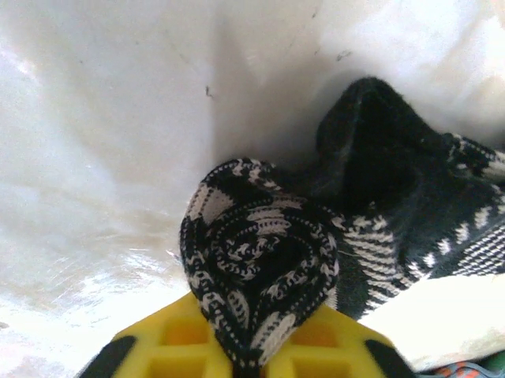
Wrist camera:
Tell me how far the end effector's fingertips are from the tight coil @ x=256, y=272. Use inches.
Around 0.8 in
